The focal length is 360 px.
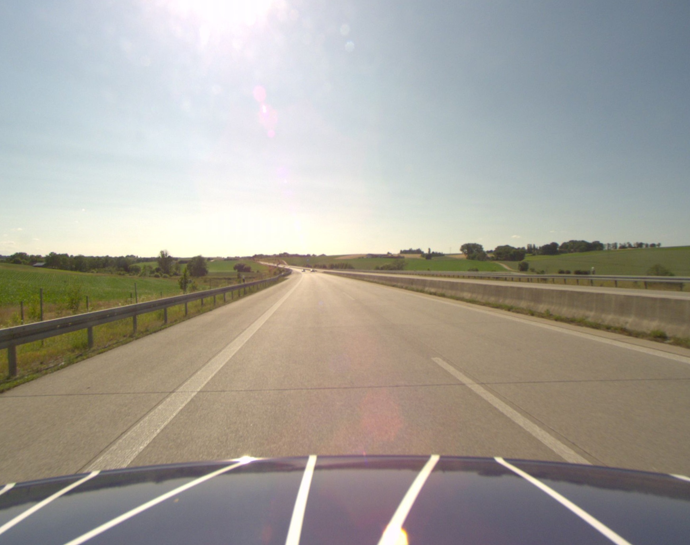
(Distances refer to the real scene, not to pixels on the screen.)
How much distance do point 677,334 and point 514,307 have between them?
17.5 ft

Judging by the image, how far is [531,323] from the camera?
10.6 meters

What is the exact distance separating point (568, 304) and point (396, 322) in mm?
4509

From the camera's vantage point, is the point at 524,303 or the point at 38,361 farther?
the point at 524,303

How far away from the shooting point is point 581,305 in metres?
9.70

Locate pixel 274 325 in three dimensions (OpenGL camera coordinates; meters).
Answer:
(-2.22, -1.60, -10.83)

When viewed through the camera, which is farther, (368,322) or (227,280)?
(227,280)

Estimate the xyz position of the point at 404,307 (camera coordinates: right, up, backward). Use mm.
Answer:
(2353, -1437, -15100)

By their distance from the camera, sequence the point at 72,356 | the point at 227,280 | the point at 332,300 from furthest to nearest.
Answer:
1. the point at 227,280
2. the point at 332,300
3. the point at 72,356

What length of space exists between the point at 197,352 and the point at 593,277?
1097 inches

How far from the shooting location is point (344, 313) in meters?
13.4

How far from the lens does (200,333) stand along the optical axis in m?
9.76

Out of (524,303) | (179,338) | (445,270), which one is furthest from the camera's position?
(445,270)

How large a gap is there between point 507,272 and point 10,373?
1555 inches

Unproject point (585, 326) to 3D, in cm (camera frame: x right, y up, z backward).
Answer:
(577, -131, -937)

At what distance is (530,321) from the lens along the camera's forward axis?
430 inches

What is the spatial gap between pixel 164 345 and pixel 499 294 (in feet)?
37.2

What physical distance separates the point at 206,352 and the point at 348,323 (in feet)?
15.7

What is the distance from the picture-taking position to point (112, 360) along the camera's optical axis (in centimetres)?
677

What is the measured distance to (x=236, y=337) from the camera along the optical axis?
9059 mm

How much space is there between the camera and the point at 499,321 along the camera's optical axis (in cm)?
1089

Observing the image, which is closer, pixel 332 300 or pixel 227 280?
pixel 332 300

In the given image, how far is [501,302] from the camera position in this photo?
1352 cm
